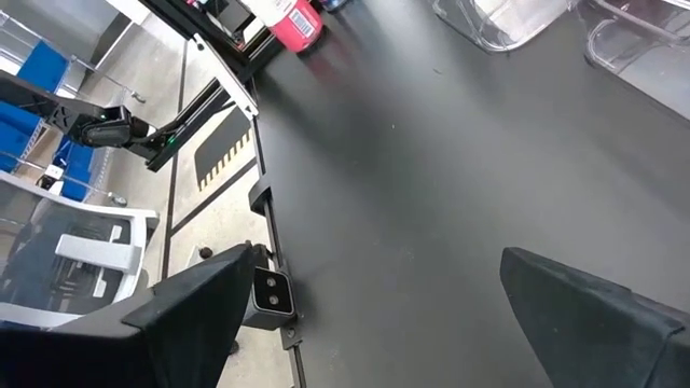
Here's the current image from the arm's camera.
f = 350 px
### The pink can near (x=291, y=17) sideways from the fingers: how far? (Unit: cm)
left by 8 cm

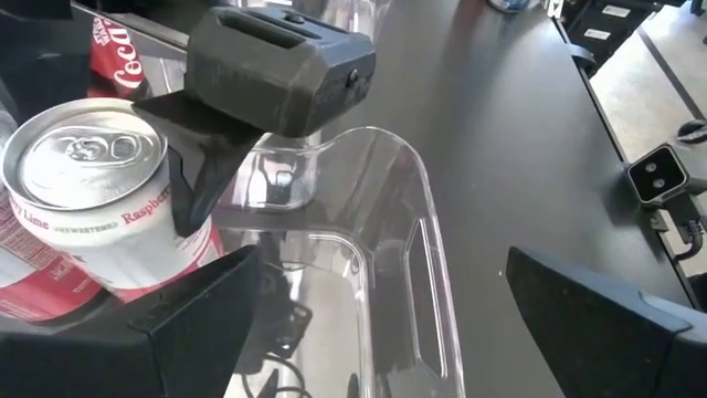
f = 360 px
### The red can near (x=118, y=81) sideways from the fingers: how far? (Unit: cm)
left by 20 cm

